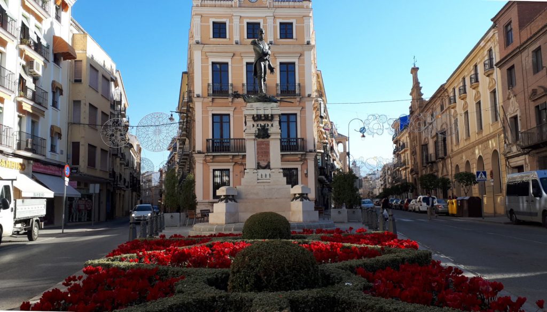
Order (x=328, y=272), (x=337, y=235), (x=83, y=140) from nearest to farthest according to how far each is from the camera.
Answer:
(x=328, y=272) → (x=337, y=235) → (x=83, y=140)

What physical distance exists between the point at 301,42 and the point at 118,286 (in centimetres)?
3250

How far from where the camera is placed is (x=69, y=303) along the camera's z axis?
431cm

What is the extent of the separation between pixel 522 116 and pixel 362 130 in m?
10.9

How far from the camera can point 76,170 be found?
3344 cm

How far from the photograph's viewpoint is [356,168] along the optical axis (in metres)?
54.7

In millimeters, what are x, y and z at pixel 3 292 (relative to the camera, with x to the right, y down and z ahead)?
(-4545, 2297, 7477)

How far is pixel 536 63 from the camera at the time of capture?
89.6 feet

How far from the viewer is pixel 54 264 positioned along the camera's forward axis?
10812 millimetres

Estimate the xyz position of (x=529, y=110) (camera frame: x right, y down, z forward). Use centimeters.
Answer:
(1611, -285, 2800)

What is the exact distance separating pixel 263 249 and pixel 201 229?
11.4m

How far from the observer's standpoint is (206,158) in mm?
33500

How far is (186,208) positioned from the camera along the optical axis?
96.7 ft

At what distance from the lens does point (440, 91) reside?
49.9m

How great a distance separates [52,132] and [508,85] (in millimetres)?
31682

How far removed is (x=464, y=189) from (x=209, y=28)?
79.5 ft

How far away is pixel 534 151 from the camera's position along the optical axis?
2727 cm

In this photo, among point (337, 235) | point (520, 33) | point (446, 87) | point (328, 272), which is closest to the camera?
point (328, 272)

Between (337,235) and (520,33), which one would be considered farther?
(520,33)

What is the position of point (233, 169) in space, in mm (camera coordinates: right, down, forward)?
(-3021, 1034, 33719)

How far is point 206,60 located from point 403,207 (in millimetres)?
31874

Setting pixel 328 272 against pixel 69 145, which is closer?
pixel 328 272

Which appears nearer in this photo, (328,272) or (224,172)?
(328,272)
